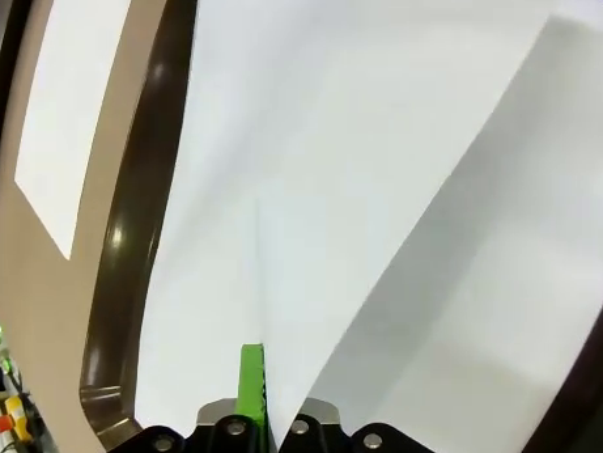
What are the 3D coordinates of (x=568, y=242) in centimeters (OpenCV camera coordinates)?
(9.4, 0.5, 14.9)

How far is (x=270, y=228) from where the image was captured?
236 millimetres

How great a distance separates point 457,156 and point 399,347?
8.1 cm

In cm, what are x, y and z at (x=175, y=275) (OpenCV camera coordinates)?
(-7.8, 3.1, 28.8)

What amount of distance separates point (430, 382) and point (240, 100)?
0.172 m

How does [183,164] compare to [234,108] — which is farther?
[183,164]

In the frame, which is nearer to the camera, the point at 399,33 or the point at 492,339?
the point at 492,339

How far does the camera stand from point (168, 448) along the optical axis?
91mm

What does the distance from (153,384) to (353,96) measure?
23.6 cm

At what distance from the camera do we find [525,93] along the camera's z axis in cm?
15.7

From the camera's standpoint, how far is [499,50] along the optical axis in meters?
0.162

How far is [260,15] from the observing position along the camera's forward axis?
23.9 cm

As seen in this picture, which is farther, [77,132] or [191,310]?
[77,132]

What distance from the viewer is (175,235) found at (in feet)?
0.944

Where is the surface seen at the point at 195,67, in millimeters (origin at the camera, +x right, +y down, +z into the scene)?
(-63, -97, 271)

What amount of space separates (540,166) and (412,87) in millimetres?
63

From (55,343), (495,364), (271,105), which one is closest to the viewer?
(495,364)

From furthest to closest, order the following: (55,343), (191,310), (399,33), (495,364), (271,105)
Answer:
(55,343)
(191,310)
(271,105)
(399,33)
(495,364)

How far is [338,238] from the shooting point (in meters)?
0.211

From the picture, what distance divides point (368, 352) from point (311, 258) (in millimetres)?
51

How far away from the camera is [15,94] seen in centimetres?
53.7

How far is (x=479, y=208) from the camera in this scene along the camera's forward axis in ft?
0.560

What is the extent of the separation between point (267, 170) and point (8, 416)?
996 mm
